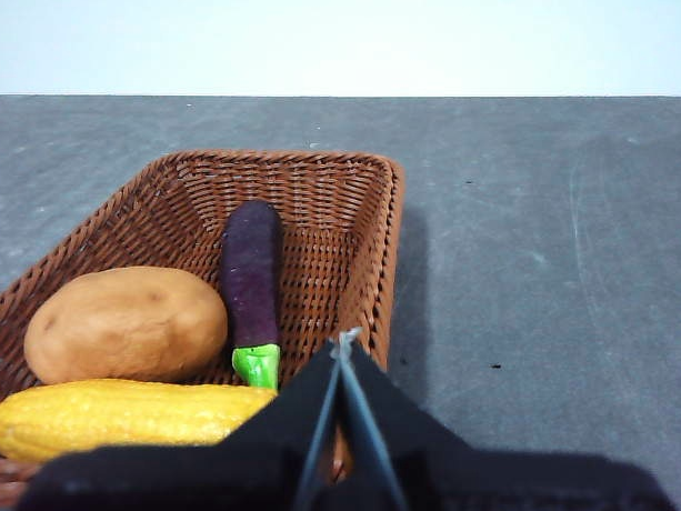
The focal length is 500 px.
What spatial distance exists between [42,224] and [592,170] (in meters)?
0.508

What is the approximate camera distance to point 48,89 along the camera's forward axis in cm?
78.0

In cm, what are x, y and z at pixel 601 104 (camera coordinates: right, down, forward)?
(33.5, -19.3, 64.1)

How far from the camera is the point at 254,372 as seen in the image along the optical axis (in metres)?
0.242

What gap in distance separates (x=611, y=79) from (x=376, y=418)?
0.719m

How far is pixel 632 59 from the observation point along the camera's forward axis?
64.1 cm

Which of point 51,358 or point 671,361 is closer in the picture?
point 51,358

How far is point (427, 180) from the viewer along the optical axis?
48.3 cm

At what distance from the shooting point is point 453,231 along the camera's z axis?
406 millimetres

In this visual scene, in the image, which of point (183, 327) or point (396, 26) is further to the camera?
point (396, 26)

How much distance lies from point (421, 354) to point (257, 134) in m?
0.401

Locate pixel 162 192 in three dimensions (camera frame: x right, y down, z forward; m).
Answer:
(-0.131, -0.046, 0.371)

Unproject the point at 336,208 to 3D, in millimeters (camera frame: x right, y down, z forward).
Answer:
(-3, -37, 387)

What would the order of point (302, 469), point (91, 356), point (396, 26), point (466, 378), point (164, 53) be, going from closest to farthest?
point (302, 469), point (91, 356), point (466, 378), point (396, 26), point (164, 53)

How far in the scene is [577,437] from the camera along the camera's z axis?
245mm

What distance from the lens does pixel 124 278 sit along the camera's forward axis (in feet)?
0.799

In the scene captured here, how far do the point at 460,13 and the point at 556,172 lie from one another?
11.14 inches

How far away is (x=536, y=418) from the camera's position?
25.5 cm

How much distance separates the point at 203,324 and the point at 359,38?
55.0 centimetres

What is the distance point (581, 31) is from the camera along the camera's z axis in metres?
0.632

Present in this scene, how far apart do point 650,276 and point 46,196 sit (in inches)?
20.52

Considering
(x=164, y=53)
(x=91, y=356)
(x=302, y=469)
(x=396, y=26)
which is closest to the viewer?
(x=302, y=469)

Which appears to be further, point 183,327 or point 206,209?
point 206,209
